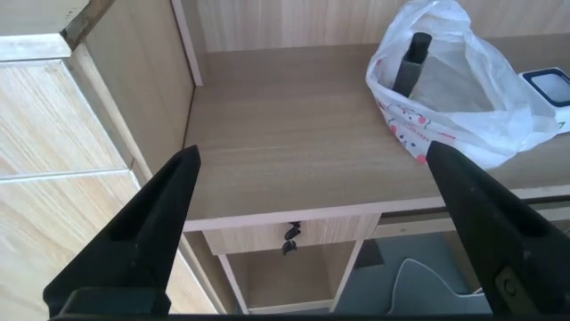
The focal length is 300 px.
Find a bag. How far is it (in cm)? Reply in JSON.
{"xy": [495, 127], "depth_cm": 39.1}
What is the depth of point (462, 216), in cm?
10.4
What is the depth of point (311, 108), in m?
0.571
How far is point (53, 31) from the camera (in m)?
0.226
